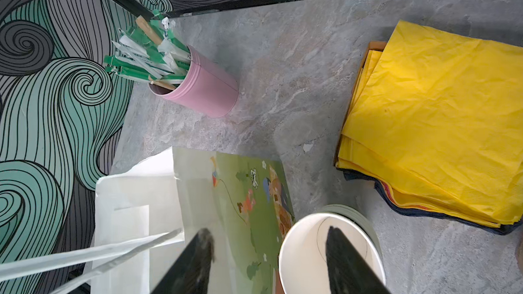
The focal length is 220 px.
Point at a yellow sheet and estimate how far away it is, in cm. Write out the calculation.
Location: (438, 110)
Opposite edges: (433, 217), (470, 38)
Apparent size = √((470 − 433)² + (217 − 38)²) = 183 px
Physical size ≈ 23.8 cm
Depth = focal length × physical size ÷ apparent size = 220 × 23.8 ÷ 183 = 28.6 cm
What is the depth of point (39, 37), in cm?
52.1
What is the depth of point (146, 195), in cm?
27.0
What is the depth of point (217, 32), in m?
0.58
